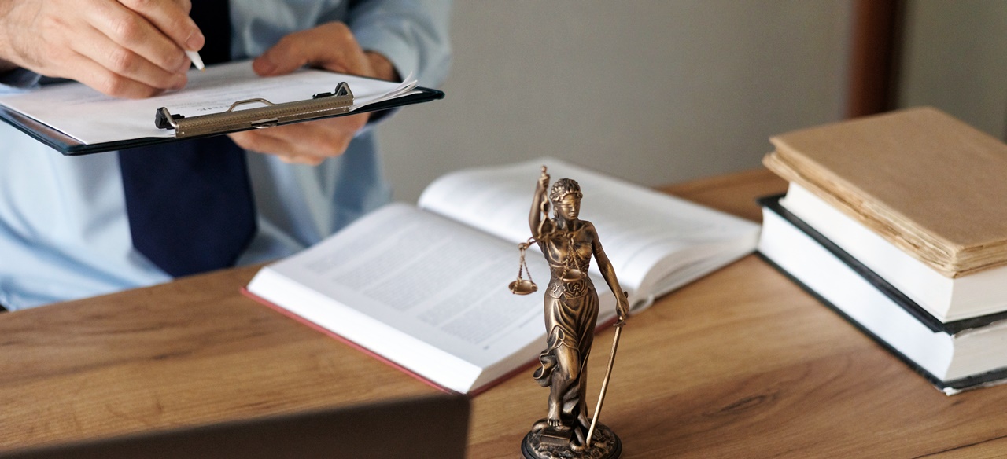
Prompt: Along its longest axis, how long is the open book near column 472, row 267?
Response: I make the open book near column 472, row 267 about 33.0 centimetres.

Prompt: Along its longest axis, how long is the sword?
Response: I make the sword about 6.5 centimetres.

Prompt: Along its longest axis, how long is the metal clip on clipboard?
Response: I make the metal clip on clipboard about 10.5 centimetres.

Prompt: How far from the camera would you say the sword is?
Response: 68.9 centimetres from the camera.

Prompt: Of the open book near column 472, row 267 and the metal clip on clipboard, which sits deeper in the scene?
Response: The open book sits farther back.

